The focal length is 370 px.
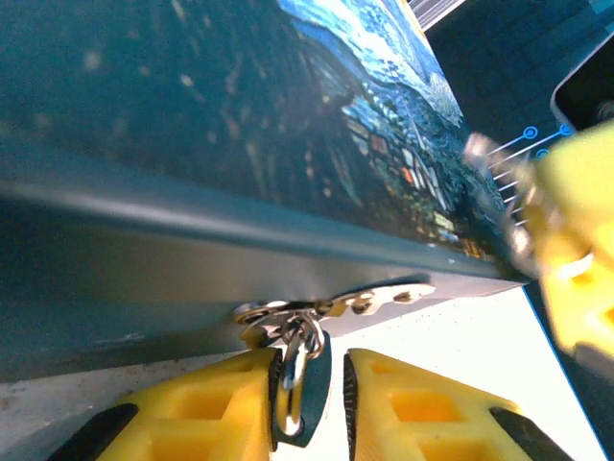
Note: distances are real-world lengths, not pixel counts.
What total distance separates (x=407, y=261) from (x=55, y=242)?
54mm

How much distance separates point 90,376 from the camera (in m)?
0.08

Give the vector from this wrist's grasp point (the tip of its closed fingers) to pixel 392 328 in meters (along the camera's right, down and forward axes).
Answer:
(0.042, 0.015, 0.093)

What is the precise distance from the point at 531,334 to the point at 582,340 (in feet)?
1.31

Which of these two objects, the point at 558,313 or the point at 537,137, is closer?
the point at 558,313

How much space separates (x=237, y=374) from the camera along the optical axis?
7.5cm

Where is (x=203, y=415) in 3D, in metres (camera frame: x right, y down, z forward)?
(-0.020, 0.035, 0.071)

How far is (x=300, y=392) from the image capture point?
0.245ft

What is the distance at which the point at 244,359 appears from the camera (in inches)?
3.21

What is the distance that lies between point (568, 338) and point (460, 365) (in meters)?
0.17

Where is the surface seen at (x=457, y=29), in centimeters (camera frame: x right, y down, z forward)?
(23.4, -31.3, 57.7)

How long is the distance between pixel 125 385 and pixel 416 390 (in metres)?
0.06

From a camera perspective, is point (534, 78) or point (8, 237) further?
point (534, 78)

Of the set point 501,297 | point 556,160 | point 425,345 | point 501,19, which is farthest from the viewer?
point 501,19

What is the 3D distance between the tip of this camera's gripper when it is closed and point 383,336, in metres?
0.09

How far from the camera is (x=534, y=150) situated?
518 millimetres

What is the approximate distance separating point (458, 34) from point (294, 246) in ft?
2.15

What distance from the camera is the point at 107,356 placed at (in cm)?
7.5

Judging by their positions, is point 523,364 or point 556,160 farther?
point 523,364

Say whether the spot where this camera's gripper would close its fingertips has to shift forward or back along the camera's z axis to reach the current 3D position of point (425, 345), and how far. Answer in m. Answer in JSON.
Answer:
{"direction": "forward", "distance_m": 0.112}

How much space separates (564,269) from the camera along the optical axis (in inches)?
2.52

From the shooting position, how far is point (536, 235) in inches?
2.48

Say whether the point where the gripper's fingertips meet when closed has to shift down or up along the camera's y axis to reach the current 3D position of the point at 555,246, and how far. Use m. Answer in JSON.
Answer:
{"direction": "up", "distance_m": 0.032}

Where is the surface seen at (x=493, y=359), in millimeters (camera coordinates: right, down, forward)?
(141, 98, 279)

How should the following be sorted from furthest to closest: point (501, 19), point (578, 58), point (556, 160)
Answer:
point (501, 19) > point (578, 58) > point (556, 160)

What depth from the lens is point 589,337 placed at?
2.84 inches

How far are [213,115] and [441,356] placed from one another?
209 millimetres
